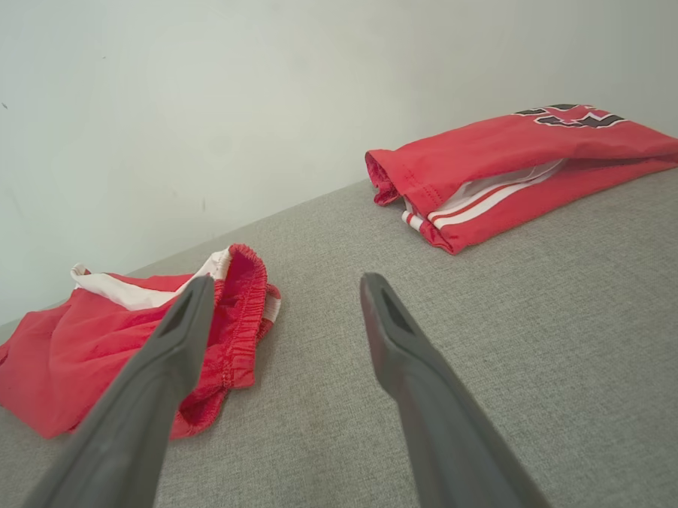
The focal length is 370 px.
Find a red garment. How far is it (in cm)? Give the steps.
Location: (485, 175)
Edges: (406, 204), (663, 135)
Apparent size = √((663 − 406)² + (204 − 135)²) = 266 px
Actual size ≈ 20.3 cm
Depth = focal length × actual size ÷ apparent size = 370 × 20.3 ÷ 266 = 28.2 cm
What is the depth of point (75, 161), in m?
0.561
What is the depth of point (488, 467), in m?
0.057
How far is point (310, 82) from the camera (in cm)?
54.4
